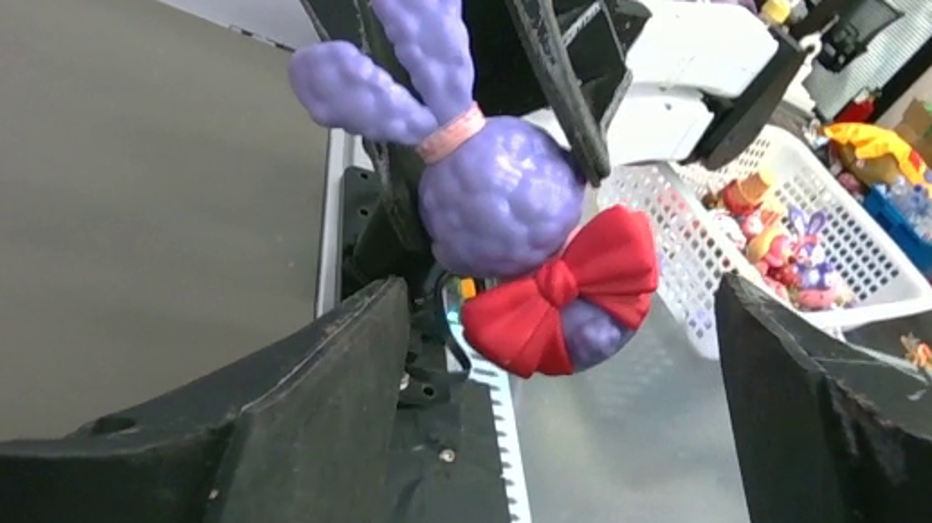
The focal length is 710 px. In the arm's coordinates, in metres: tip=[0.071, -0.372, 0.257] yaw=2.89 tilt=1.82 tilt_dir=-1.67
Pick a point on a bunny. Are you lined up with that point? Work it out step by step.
Bunny: pixel (502, 188)
Where the gripper would land if lowered straight down: (558, 294)
Offset right in the image: about -0.022 m
Offset up in the image: about 0.000 m
Image right, in the arm's axes = (cos(yaw), sin(yaw)) = (cos(2.89), sin(2.89)) = (-0.969, 0.249)
Image up, in the arm's axes = (-sin(yaw), cos(yaw)) = (-0.249, -0.969)
Move = offset right * image right + offset up * image up = -0.022 * (-0.969, 0.249) + 0.000 * (-0.249, -0.969) = (0.021, -0.005) m
New position = tip + move = (0.071, -0.372) + (0.021, -0.005) = (0.092, -0.377) m
Distance to move = sqrt(0.021^2 + (-0.005)^2) = 0.022 m
Lined up (within 0.02 m)? 0.022 >= 0.02, so no
